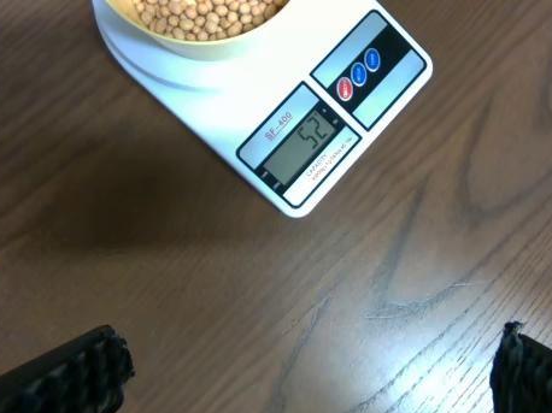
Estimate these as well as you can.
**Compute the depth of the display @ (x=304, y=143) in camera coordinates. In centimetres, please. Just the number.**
26.2

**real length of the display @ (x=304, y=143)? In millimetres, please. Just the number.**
52

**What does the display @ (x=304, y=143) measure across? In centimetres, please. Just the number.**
1.9

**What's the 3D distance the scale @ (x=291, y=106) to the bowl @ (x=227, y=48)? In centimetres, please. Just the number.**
5.6

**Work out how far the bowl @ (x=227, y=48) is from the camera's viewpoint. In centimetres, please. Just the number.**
22.0

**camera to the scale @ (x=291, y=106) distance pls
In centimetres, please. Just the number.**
26.0

